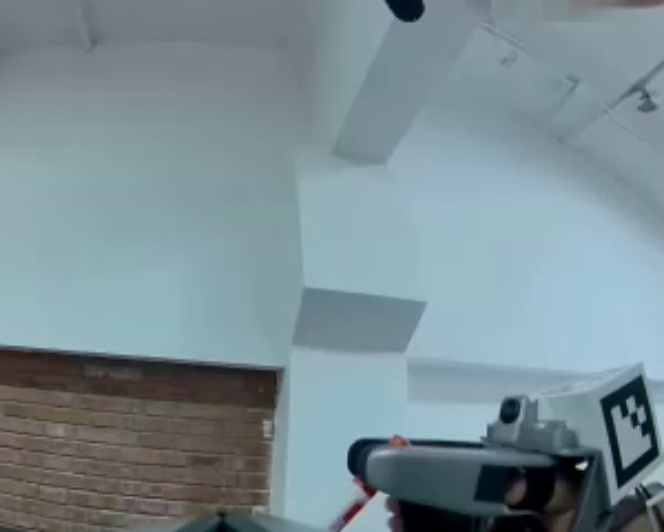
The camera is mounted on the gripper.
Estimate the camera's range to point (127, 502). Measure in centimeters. 77.0 cm
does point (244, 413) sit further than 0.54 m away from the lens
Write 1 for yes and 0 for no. 1
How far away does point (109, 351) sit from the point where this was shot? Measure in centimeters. 84.5 cm
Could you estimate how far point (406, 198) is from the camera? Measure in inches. 49.5 in
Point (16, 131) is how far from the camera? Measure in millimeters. 1050 mm
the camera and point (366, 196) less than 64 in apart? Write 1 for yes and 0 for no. 1
